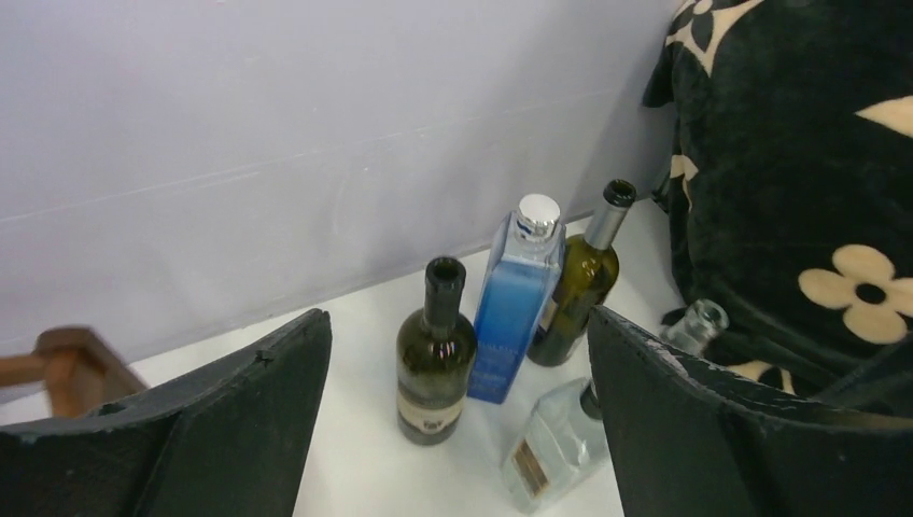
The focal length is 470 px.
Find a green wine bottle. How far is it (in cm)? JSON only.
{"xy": [591, 259], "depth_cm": 47.8}
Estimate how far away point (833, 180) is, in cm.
46.4
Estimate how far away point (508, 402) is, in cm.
58.7
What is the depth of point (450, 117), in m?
0.546
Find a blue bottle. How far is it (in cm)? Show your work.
Pixel: (528, 247)
Endpoints: (483, 290), (544, 305)
Size in pixels = √((544 - 483)² + (305 - 290)²) = 63 px
True size ≈ 5.6 cm
Distance from the camera = focal length × true size / size in pixels = 470 × 5.6 / 63 = 41.8 cm
